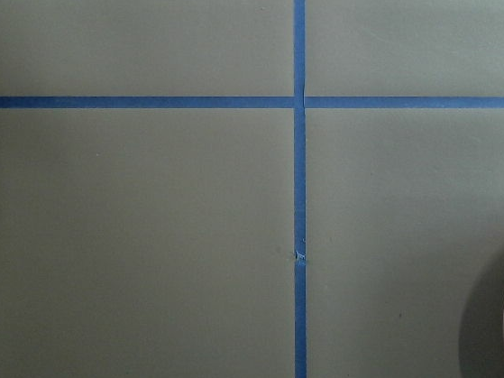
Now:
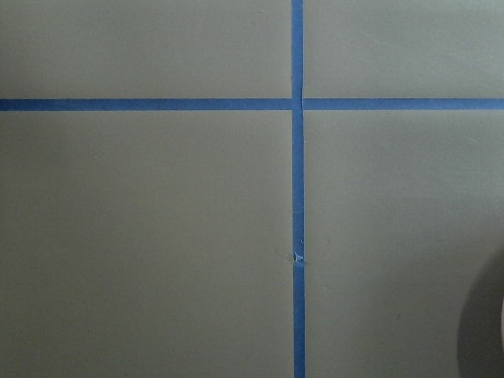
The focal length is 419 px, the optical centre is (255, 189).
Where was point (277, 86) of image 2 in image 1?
[279, 84]
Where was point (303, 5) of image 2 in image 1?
[305, 3]
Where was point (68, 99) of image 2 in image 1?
[69, 97]
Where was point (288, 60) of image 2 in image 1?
[290, 58]
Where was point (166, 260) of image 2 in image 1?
[167, 258]
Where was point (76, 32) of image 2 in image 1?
[77, 29]
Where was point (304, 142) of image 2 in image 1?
[306, 140]
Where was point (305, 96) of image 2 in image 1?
[307, 95]
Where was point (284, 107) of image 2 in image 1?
[286, 105]
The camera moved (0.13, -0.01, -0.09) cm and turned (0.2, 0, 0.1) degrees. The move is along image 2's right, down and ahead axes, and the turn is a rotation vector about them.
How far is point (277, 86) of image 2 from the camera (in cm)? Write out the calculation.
In image 1: (279, 84)
Lens distortion: small
With the camera's turn undone = (279, 84) rotated by (-0.2, 0, -0.1) degrees = (279, 86)
Parallax in x = 279 - 277 = 2 px, too small to triangulate
Depth by eye ≈ 36.2 cm
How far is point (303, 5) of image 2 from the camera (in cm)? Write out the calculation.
In image 1: (305, 3)
Lens distortion: small
With the camera's turn undone = (305, 3) rotated by (-0.2, 0, -0.1) degrees = (305, 5)
Parallax in x = 305 - 303 = 2 px, too small to triangulate
Depth by eye ≈ 36.1 cm
